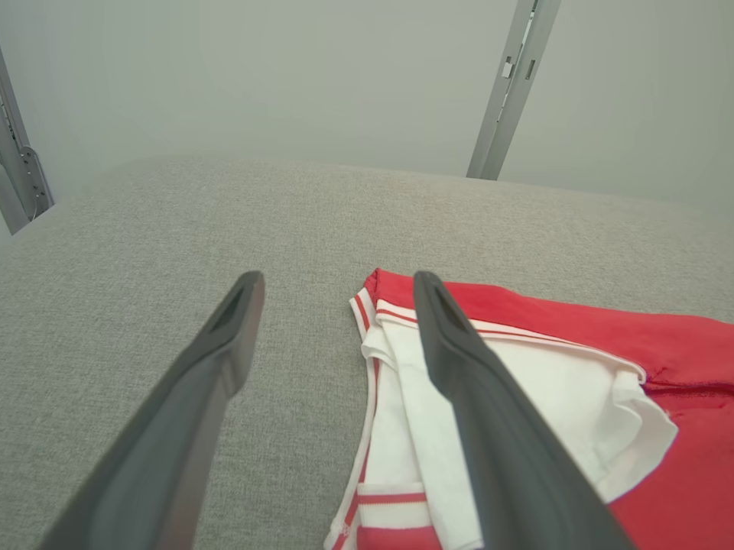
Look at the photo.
- How far is pixel (103,305) from me, looking through this camera in centimeters?
- Estimated at 23.3 centimetres.
- How far is pixel (103,305) from pixel (389,449) in centimeters?
- Straight line: 20.4 centimetres.
- Depth comparison between pixel (108,118) and pixel (352,202): which is farther?
- I'd go with pixel (108,118).
